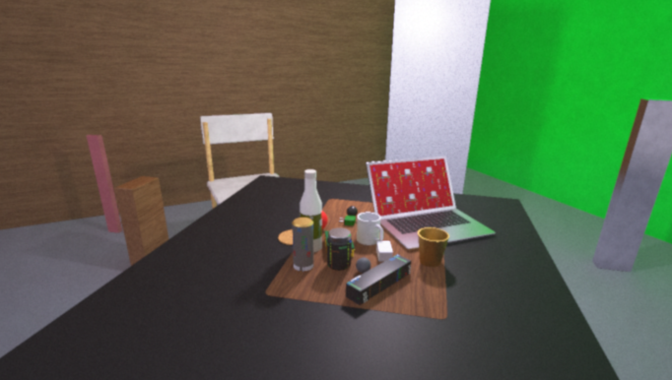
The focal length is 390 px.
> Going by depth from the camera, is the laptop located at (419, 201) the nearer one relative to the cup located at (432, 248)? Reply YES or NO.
NO
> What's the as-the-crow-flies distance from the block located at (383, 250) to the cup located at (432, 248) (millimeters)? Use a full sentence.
distance from the block located at (383, 250) to the cup located at (432, 248) is roughly 132 mm
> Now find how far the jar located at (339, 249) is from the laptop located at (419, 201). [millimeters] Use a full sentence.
distance from the laptop located at (419, 201) to the jar located at (339, 249) is roughly 478 mm
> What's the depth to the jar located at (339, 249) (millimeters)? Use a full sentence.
The distance between the lens and the jar located at (339, 249) is 979 mm.
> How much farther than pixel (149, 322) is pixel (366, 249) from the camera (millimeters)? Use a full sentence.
How much farther pixel (366, 249) is than pixel (149, 322) from the camera: 298 mm.
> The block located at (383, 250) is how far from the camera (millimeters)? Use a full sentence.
The block located at (383, 250) lies at roughly 1047 mm from the camera.
